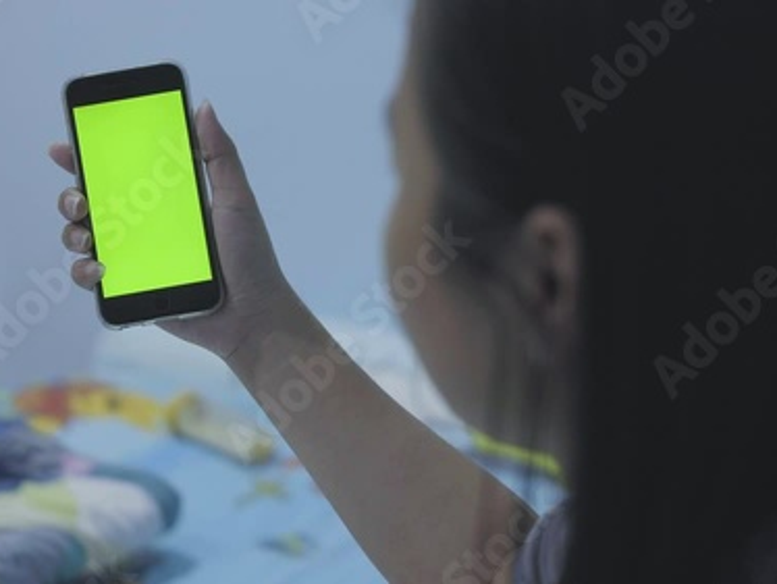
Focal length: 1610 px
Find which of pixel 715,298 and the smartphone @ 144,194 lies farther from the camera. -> The smartphone @ 144,194.
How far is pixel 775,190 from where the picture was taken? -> 68.7 centimeters.
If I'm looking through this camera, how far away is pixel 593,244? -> 68.8 centimeters.
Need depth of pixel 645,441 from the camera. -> 71.5 centimeters.
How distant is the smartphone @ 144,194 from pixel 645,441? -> 32.2 centimeters.
